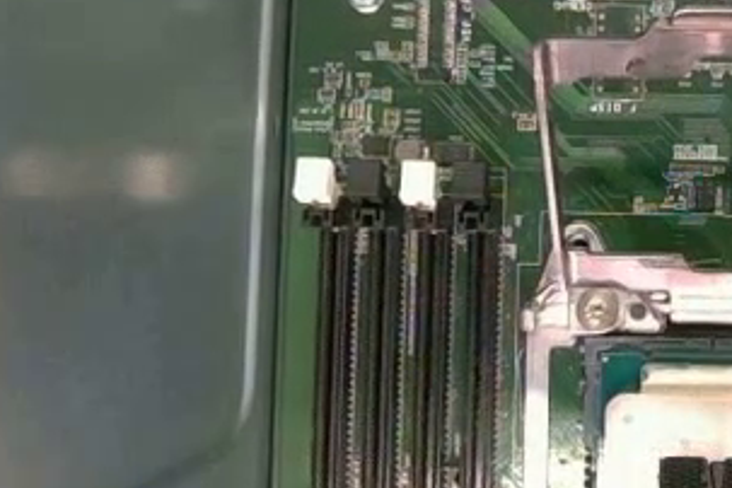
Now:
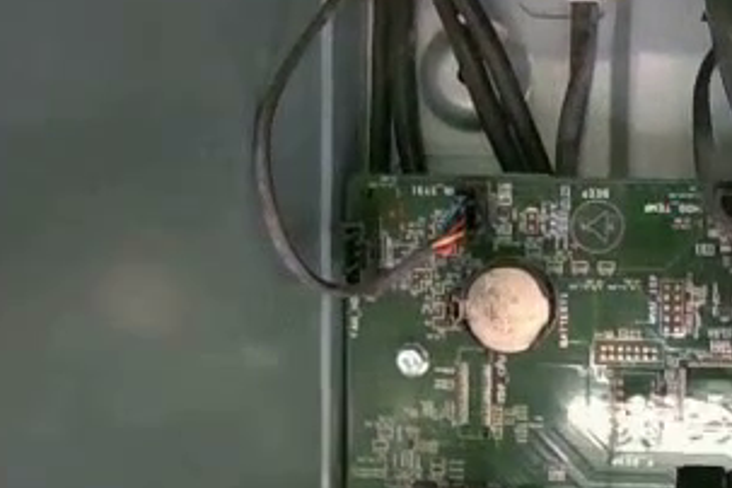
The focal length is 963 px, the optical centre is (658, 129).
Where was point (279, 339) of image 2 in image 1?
out of view
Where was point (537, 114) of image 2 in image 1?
out of view
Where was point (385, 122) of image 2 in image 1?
out of view
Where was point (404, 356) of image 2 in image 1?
out of view
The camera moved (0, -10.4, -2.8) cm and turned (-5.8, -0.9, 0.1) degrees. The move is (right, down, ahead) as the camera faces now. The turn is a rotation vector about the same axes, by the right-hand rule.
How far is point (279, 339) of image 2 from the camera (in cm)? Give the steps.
Match in image 1: out of view, so can't triangulate
Estimated depth ≈ 19.9 cm
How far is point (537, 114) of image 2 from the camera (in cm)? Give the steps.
Match in image 1: out of view, so can't triangulate
Estimated depth ≈ 24.2 cm
